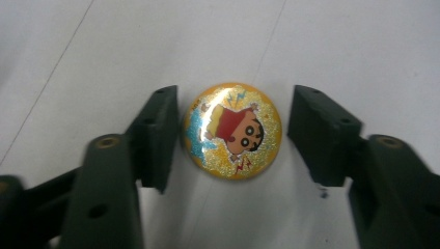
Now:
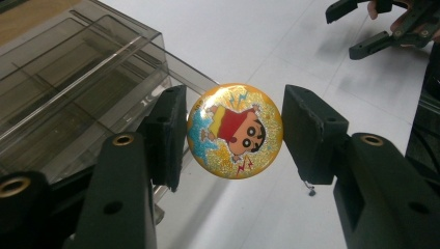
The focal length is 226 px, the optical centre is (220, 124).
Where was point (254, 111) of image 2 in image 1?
moved
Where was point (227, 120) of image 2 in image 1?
moved
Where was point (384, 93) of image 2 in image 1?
out of view
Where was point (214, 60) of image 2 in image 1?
out of view
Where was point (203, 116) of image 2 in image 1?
moved
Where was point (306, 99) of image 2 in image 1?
on the gripper
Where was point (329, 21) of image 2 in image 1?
out of view
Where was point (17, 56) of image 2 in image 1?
out of view
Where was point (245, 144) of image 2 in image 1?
moved
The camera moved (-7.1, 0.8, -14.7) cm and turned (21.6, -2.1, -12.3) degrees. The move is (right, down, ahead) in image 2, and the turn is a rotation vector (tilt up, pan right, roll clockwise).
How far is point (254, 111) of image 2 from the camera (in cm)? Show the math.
In image 1: it moved, so can't triangulate
Estimated depth ≈ 9.8 cm
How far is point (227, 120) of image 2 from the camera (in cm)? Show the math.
In image 1: it moved, so can't triangulate
Estimated depth ≈ 9.7 cm
